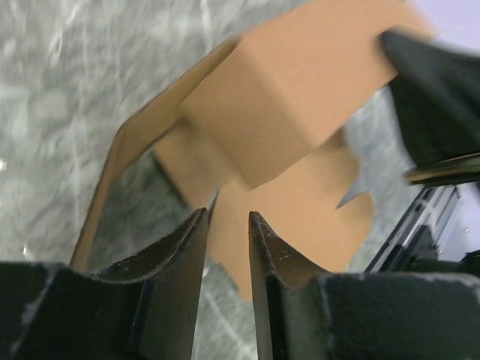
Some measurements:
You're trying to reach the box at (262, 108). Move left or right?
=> right
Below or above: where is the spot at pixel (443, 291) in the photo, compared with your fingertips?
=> below
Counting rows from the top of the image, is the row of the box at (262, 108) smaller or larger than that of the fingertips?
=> smaller
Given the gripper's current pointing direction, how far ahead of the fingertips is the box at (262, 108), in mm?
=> 26
